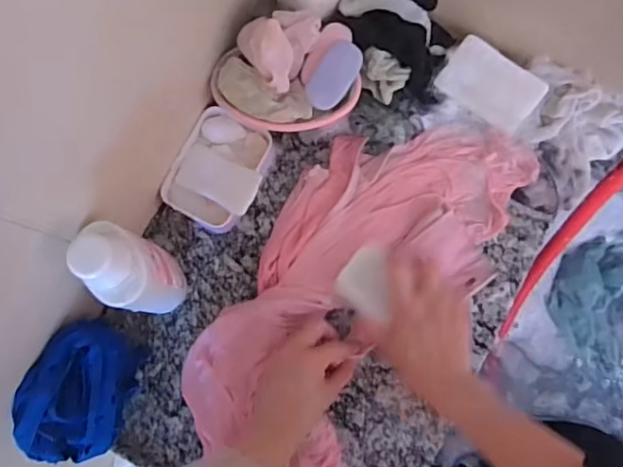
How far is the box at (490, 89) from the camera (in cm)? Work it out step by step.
Endpoints: (447, 53), (533, 110)
True span ≈ 11.1 cm
Span in the image = sqrt((533 - 447)^2 + (110 - 53)^2) = 103 px
Focal length ≈ 560 px
Depth = focal length * true span / span in the image = 560 * 11.1 / 103 = 60.3 cm
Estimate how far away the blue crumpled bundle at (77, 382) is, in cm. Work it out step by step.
Endpoints: (77, 319), (77, 463)
True span ≈ 15.2 cm
Span in the image = 463 - 319 = 144 px
Depth = focal length * true span / span in the image = 560 * 15.2 / 144 = 59.1 cm
